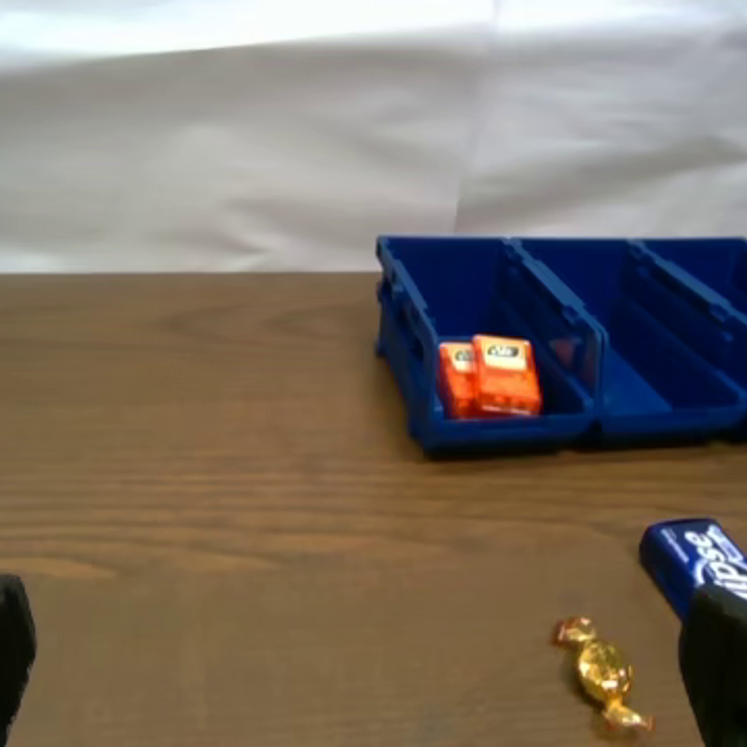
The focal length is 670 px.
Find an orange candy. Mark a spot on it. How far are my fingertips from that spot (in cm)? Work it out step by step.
Where the fingertips would meet: pixel (344, 624), depth ≈ 9.6 cm
Orange candy: pixel (507, 366), depth ≈ 39.9 cm
Ahead = object depth - fingertip depth = 39.9 - 9.6 = 30.3 cm
Right of the fingertips ≈ 9.8 cm
Down from the fingertips ≈ -4.1 cm
Total distance = sqrt(ahead^2 + right^2 + down^2) = sqrt(30.3^2 + 9.8^2 + (-4.1)^2) = 32.1 cm
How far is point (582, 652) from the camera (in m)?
0.275
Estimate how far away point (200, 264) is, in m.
0.601
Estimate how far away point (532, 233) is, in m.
0.621
